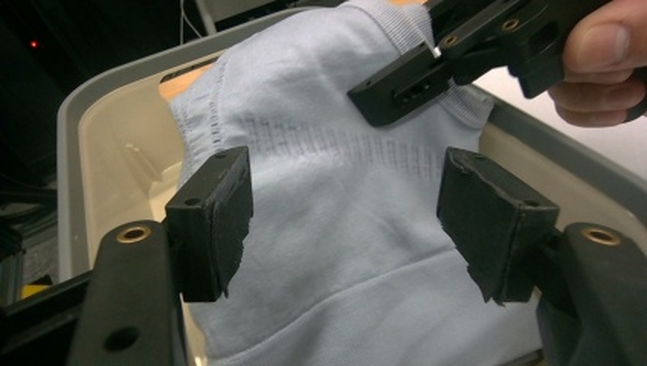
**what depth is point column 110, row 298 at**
51 millimetres

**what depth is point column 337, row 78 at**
155 millimetres

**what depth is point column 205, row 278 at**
71 millimetres

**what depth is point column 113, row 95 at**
223 millimetres

